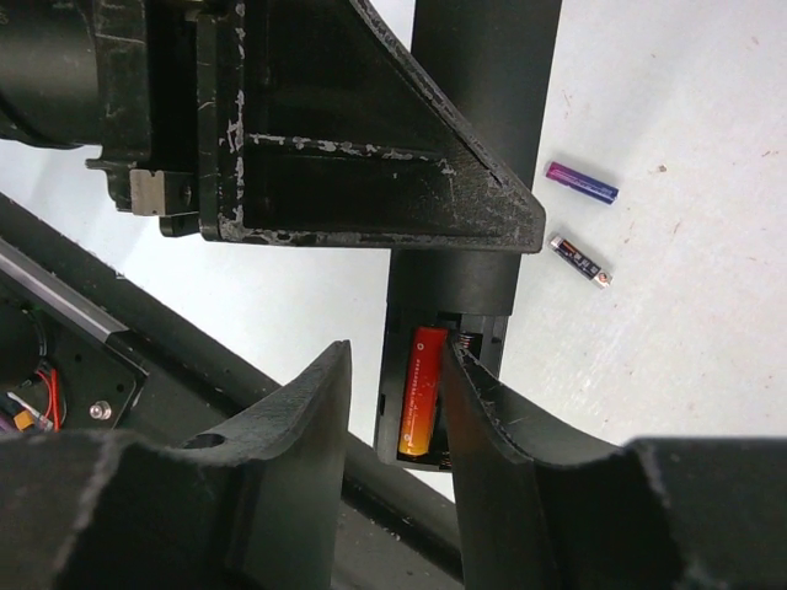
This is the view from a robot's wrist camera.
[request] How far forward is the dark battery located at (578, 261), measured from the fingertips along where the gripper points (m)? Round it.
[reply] Approximately 0.12 m.
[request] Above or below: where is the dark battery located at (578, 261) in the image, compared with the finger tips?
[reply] The dark battery located at (578, 261) appears above the finger tips in the image.
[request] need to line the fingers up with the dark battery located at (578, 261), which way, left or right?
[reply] That's right.
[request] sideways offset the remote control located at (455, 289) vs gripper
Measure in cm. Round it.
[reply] That's 2 cm right.
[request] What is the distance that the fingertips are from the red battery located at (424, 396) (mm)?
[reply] approx 16 mm
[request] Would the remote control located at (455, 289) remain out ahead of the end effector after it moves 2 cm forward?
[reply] no
